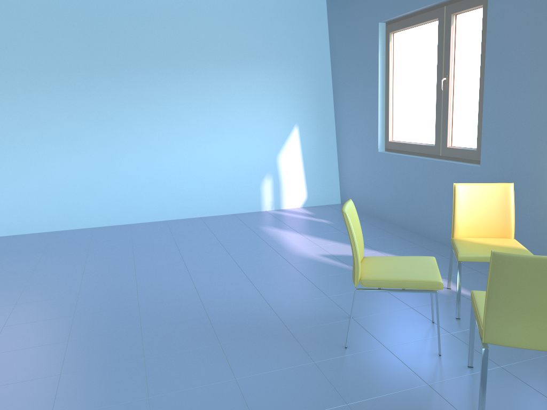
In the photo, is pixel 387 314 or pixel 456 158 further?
pixel 456 158

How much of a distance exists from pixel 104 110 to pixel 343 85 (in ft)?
8.77

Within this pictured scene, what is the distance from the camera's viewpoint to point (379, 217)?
5.03 metres

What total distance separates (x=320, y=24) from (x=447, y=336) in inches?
170

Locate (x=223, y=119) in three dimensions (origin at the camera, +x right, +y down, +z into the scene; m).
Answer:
(-0.57, -0.98, 5.41)

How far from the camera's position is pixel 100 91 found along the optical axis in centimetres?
501

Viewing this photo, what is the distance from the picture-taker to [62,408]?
78.8 inches

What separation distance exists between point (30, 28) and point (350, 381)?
4646mm

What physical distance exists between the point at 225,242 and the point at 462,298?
2.19 meters

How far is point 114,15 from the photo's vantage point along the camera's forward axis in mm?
5011

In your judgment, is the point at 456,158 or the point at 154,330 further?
the point at 456,158

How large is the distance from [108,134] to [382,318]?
3632mm

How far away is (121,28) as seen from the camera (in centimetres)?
504

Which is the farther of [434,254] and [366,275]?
[434,254]

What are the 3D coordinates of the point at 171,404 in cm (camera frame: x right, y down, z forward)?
(-43, 84, 200)

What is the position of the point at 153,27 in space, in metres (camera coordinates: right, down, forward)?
(-1.31, -1.93, 5.13)

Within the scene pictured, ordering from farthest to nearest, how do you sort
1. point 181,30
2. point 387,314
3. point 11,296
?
point 181,30
point 11,296
point 387,314

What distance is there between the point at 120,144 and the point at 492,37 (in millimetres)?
3685

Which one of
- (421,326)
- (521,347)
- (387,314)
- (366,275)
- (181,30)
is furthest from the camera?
(181,30)

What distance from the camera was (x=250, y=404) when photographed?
1974mm

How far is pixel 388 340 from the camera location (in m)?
2.45

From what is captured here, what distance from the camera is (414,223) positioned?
4.41m

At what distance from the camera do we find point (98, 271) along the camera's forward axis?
3.72 m
